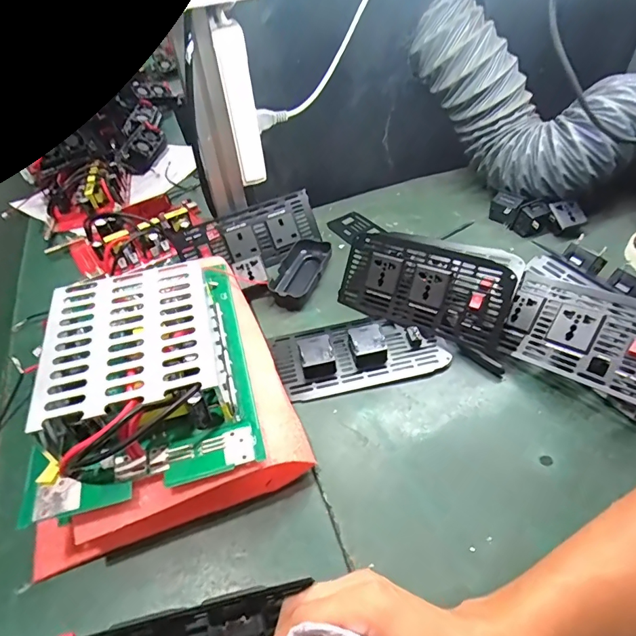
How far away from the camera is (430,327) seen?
482mm

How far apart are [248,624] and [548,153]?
23.44 inches

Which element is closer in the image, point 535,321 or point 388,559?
point 388,559

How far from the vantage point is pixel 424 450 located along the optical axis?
40.4 cm

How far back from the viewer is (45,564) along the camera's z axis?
0.35m

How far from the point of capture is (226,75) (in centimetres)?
47.4

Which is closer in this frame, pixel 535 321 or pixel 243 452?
pixel 243 452

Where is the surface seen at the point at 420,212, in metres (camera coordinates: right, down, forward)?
(0.153, -0.158, 0.662)

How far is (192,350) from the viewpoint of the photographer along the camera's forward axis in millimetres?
361

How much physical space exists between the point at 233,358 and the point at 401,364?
17.5cm

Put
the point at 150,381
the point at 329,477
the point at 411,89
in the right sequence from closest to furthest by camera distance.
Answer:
the point at 150,381 → the point at 329,477 → the point at 411,89

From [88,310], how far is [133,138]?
0.54 m

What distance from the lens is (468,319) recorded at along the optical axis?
0.46m

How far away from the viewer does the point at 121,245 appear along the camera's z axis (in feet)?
2.01

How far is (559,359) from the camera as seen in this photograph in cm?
42.2

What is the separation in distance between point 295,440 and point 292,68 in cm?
45.5

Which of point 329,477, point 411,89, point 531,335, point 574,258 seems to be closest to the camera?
point 329,477

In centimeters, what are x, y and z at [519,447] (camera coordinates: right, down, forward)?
(18.3, 11.8, 40.1)

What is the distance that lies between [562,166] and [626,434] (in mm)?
334

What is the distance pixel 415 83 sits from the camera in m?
0.61

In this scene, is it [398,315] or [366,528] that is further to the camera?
[398,315]

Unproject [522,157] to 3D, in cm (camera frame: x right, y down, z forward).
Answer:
(27.0, -21.2, 58.3)

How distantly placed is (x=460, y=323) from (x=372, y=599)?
28.8 cm
